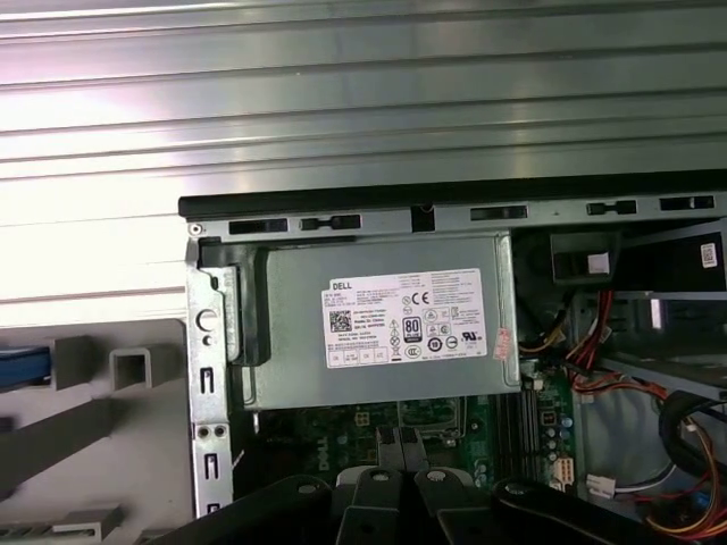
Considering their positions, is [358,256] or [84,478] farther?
[84,478]

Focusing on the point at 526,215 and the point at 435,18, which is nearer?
the point at 526,215

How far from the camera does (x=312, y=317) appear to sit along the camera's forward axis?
215 millimetres

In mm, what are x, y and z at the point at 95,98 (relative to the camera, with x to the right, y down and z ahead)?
(-226, -152, 376)

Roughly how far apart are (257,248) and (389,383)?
0.294ft

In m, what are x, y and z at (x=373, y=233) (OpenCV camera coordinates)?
(0.005, -0.021, 0.209)

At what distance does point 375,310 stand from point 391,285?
0.014m

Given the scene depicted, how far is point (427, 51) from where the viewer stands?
38.2cm

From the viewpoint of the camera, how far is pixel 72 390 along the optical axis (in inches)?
14.14

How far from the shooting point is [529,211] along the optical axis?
21.0cm

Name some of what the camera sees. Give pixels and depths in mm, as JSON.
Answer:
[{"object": "blue strip", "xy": [23, 366], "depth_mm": 300}]

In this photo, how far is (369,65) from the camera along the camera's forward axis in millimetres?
381

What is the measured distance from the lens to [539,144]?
1.253ft

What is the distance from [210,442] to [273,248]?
0.092m

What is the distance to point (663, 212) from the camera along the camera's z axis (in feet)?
0.699

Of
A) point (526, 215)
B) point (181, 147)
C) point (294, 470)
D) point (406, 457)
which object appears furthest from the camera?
point (181, 147)

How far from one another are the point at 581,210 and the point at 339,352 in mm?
133

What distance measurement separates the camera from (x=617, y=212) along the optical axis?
0.212 meters
